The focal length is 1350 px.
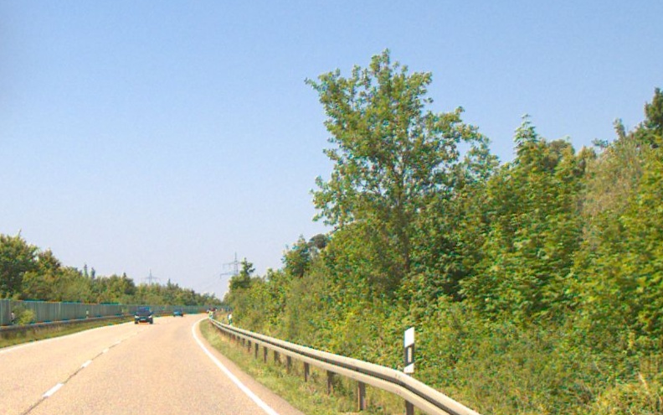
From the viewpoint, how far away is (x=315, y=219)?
38.9 m

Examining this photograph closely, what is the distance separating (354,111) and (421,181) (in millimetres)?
3626

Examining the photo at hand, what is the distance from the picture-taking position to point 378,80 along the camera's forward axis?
124ft

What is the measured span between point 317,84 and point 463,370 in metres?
12.7

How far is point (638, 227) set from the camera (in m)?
18.3

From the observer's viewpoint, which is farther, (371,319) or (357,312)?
(357,312)

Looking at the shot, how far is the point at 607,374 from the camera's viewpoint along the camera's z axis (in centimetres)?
1843

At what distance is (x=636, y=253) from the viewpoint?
18385mm

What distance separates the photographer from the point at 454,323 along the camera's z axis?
27.5 m

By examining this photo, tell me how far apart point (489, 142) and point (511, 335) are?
13.7 meters

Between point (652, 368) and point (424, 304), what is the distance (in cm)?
1402

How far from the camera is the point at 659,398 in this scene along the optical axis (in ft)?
53.2

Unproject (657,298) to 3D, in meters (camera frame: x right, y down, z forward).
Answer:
(4.22, 1.15, 18.21)

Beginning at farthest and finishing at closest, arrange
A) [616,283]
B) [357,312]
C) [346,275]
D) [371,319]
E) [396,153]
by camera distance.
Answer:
1. [346,275]
2. [357,312]
3. [396,153]
4. [371,319]
5. [616,283]

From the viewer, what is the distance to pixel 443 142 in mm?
36198

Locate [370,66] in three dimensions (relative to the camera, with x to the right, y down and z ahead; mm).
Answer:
(1021, -3617, 37380)

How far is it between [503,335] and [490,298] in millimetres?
3427

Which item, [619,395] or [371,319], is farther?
[371,319]

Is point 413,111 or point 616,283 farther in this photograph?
point 413,111

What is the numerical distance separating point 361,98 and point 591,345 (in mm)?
17693

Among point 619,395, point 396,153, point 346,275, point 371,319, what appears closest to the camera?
point 619,395

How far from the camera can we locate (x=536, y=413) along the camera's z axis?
19176 mm

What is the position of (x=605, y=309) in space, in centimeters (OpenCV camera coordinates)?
(373, 134, 1902)
